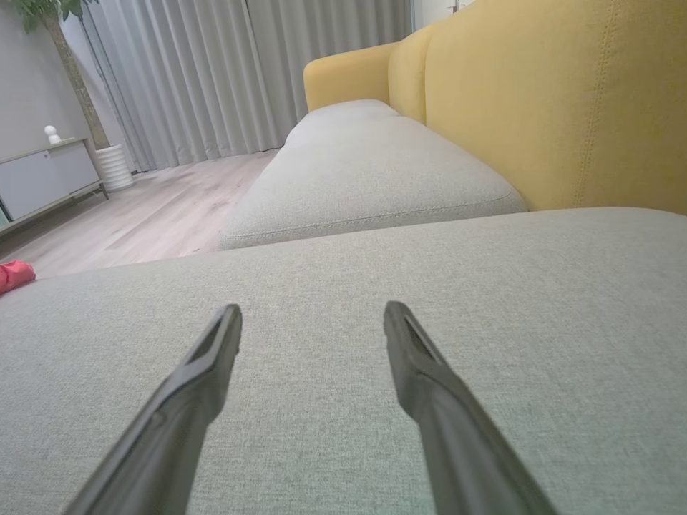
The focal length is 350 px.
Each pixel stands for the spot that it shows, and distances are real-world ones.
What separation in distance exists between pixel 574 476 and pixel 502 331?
0.097 m

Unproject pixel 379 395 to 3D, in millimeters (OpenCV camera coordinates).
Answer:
(21, 81, 203)

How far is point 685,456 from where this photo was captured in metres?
0.159

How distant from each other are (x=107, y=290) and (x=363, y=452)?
355mm

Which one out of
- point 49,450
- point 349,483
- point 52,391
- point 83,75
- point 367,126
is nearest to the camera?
point 349,483

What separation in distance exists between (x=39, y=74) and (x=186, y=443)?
12.386 ft

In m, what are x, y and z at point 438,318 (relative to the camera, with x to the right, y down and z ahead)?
(0.068, 0.045, 0.259)

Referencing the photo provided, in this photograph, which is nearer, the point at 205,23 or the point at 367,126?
the point at 367,126

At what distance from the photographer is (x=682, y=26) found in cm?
45.4

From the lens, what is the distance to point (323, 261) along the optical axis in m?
0.367

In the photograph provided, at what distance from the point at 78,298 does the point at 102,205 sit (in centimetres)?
280.3

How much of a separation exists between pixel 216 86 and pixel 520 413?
394.1 cm

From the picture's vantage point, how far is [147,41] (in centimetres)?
329.2

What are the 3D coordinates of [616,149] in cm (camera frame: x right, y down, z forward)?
(37.6, -14.8, 52.7)

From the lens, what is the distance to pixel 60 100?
277.2 centimetres

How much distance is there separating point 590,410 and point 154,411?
0.685 ft

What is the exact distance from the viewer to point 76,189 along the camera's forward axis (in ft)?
8.060

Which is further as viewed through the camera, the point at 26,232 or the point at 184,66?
the point at 184,66

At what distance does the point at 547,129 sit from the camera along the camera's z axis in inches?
23.46

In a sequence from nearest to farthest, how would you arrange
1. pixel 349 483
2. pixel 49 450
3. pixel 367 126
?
pixel 349 483
pixel 49 450
pixel 367 126

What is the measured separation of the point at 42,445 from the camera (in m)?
0.193

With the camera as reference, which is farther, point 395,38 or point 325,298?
point 395,38

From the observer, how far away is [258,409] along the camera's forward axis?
0.201 metres
